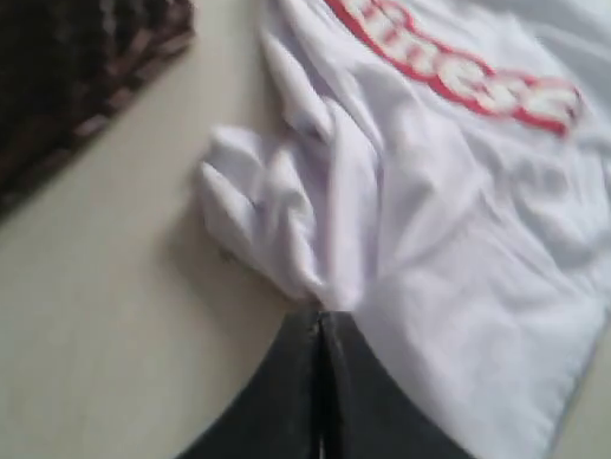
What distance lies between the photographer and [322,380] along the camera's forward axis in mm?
100

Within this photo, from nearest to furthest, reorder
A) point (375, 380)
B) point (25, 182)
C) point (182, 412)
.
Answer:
point (375, 380), point (182, 412), point (25, 182)

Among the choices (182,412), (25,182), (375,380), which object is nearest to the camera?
(375,380)

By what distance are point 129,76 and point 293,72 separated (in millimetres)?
110

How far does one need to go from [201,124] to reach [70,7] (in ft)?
0.375

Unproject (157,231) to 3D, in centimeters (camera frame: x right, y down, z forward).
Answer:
(-8.4, 0.1, 33.4)

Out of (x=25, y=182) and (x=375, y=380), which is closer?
(x=375, y=380)

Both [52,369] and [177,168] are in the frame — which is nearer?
[52,369]

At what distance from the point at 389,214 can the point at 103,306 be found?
0.158 meters

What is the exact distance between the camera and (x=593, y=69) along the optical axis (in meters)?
0.465

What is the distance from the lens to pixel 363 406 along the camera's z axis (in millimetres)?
82

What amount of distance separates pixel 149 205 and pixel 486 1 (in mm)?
376

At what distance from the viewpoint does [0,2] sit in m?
0.257

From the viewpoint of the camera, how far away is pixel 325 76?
40.1cm

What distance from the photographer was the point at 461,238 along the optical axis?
33.1cm

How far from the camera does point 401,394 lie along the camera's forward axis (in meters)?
0.086

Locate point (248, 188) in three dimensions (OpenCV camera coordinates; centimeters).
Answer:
(-3.5, -2.5, 35.5)

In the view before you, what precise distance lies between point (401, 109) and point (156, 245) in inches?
6.86

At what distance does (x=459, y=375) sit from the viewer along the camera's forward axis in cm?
29.5

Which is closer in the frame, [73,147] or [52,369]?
[52,369]

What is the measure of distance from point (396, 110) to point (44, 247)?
0.732 feet

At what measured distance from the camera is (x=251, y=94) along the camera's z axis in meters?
0.419

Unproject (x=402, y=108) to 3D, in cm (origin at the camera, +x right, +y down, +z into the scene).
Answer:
(6.3, -7.8, 37.1)
